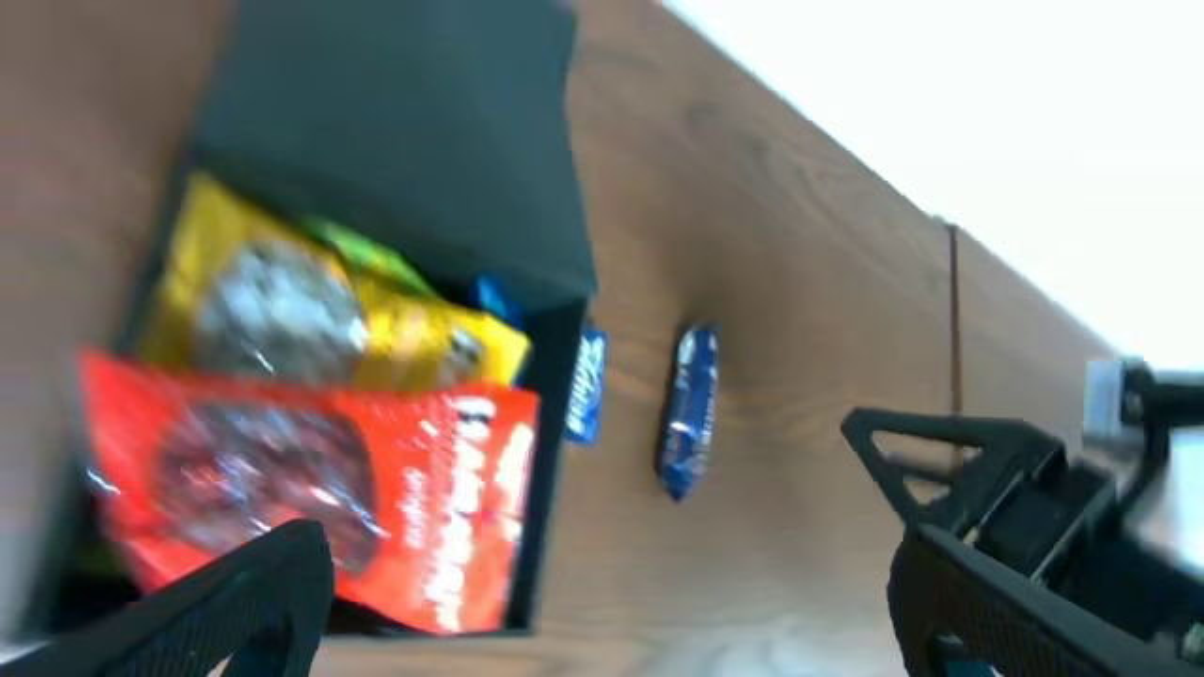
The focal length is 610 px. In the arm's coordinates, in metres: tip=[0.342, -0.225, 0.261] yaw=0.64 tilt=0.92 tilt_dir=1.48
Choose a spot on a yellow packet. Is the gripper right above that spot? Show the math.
Yellow packet: pixel (266, 313)
Spot straight below the gripper: (286, 486)
Gap right in the image ≈ -0.009 m
Gap up in the image ≈ 0.070 m
Image right, in the arm's axes = (cos(yaw), sin(yaw)) = (cos(0.64), sin(0.64)) = (0.802, 0.597)
Image up, in the arm's axes = (-sin(yaw), cos(yaw)) = (-0.597, 0.802)
Move = gap right × image right + gap up × image up = -0.009 × (0.802, 0.597) + 0.070 × (-0.597, 0.802) = (-0.049, 0.051) m
Goal = tip + move = (0.342, -0.225) + (-0.049, 0.051) = (0.293, -0.174) m
Length of the move = √((-0.049)² + 0.051²) = 0.071 m
Lined up (within 0.02 m)? 0.071 ≥ 0.02, so no
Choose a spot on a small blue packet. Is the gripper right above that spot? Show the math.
Small blue packet: pixel (697, 373)
Spot straight below the gripper: (286, 486)
Gap right in the image ≈ 0.302 m
Gap up in the image ≈ 0.074 m
Image right, in the arm's axes = (cos(yaw), sin(yaw)) = (cos(0.64), sin(0.64)) = (0.802, 0.597)
Image up, in the arm's axes = (-sin(yaw), cos(yaw)) = (-0.597, 0.802)
Move = gap right × image right + gap up × image up = 0.302 × (0.802, 0.597) + 0.074 × (-0.597, 0.802) = (0.198, 0.240) m
Goal = tip + move = (0.342, -0.225) + (0.198, 0.240) = (0.540, 0.015) m
Length of the move = √(0.198² + 0.240²) = 0.311 m
Lined up (within 0.02 m)? 0.311 ≥ 0.02, so no
